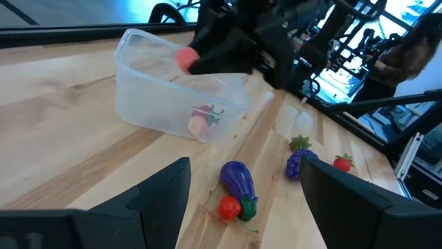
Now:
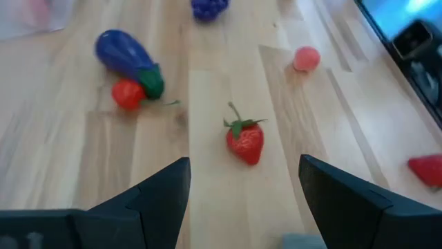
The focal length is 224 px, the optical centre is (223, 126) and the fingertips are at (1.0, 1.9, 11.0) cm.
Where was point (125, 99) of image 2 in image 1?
[227, 211]
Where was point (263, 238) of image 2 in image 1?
out of view
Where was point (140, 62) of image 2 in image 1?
[246, 191]
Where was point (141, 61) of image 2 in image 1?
[247, 191]
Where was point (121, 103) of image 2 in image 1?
[223, 211]
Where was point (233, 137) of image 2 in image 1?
out of view
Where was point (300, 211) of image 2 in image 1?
out of view
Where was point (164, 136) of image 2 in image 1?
out of view
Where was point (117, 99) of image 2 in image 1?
[222, 207]
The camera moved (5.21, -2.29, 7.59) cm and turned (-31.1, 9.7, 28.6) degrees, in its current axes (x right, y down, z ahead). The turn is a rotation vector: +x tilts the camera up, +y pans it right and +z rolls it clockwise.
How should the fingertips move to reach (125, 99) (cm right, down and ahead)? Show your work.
Same point in image 1: (227, 211)
Lens distortion: small
Without the rotation = (227, 211) rotated by (31.1, -9.7, -28.6) degrees = (199, 88)
Disparity in x = 199 − 125 = 74 px
Pixels from centre = 199 − 223 = -24 px
Depth = (focal length × move right − pixels from centre × move ahead) ÷ disparity = (224 × 5.21 − (-24) × 7.59) ÷ 74 = (1167.04 − (-182.16)) ÷ 74 = 1349.2 ÷ 74 = 18.2 cm
Right of the camera = (x − centre x) × depth ÷ focal length = (125 − 223) × 18.2 ÷ 224 = -8.0 cm
Down from the camera = (y − centre y) × depth ÷ focal length = (99 − 126) × 18.2 ÷ 224 = -2.2 cm
From the fingertips = (right, down, depth) − fingertips = (-8.0, -2.2, 18.2) − (1.0, 1.9, 11.0) = (-9.0, -4.1, 7.2) cm
Would closing now pinch that exact spot? no
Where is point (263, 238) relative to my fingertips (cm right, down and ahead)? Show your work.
Same point in image 1: out of view, so can't triangulate
Depth ≈ 16.6 cm
Right of the camera = (x − centre x) × depth ÷ focal length = (263 − 223) × 16.6 ÷ 224 = 3.0 cm
Down from the camera = (y − centre y) × depth ÷ focal length = (238 − 126) × 16.6 ÷ 224 = 8.3 cm
From the fingertips = (right, down, depth) − fingertips = (3.0, 8.3, 16.6) − (1.0, 1.9, 11.0) = (2.0, 6.4, 5.6) cm
Would closing now pinch that exact spot? no
